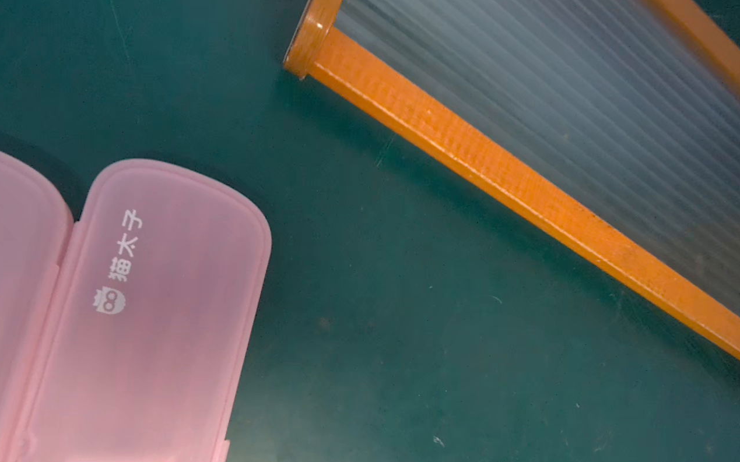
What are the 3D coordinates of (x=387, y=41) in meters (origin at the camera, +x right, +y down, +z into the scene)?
(0.006, -0.083, 0.207)

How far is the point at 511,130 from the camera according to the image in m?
0.239

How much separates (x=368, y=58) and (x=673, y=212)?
0.758 feet

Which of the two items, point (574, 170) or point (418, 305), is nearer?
point (418, 305)

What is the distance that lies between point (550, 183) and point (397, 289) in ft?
0.329

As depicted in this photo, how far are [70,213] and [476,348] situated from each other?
0.673ft

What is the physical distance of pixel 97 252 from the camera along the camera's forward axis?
0.130 metres

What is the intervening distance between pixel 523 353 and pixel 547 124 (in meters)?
0.123

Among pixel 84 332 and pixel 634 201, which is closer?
pixel 84 332

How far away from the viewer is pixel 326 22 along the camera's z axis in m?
0.166

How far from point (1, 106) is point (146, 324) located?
9.7cm

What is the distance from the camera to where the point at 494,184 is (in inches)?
8.60

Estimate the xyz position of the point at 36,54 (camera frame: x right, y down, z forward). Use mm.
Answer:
(-132, -66, 142)

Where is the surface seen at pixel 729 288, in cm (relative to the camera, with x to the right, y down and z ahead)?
(23.7, 4.0, 31.5)

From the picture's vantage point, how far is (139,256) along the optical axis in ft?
0.448

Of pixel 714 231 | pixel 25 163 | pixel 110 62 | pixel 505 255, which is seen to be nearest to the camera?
pixel 25 163

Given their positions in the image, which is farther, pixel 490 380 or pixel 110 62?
pixel 490 380

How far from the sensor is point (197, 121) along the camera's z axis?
16.9 centimetres

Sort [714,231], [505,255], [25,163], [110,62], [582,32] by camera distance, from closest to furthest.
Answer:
[25,163] → [110,62] → [505,255] → [582,32] → [714,231]

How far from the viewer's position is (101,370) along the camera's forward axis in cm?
12.5

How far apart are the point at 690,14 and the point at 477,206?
20.0cm

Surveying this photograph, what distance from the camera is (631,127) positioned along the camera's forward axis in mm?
291

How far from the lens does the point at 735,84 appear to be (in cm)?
34.3
